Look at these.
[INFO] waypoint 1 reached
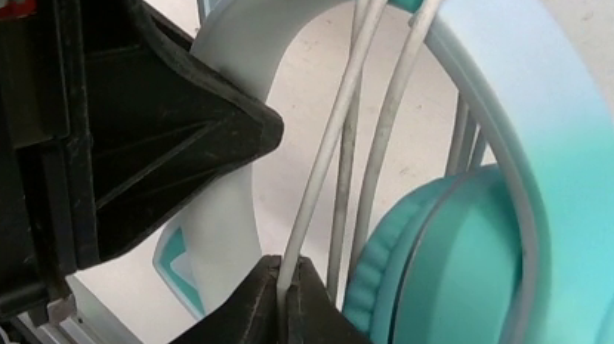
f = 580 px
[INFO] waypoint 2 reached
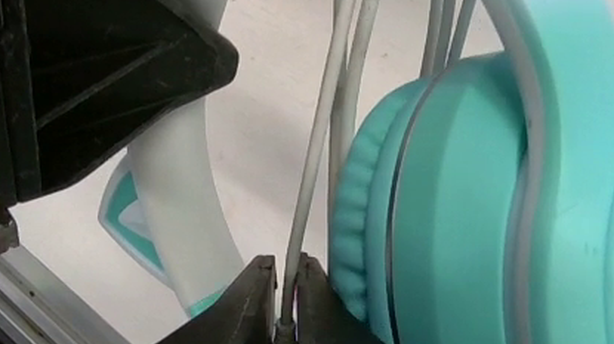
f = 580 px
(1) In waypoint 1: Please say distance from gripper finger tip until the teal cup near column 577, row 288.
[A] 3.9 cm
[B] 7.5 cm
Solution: B
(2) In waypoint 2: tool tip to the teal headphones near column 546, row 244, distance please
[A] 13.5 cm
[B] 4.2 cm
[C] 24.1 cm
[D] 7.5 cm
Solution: D
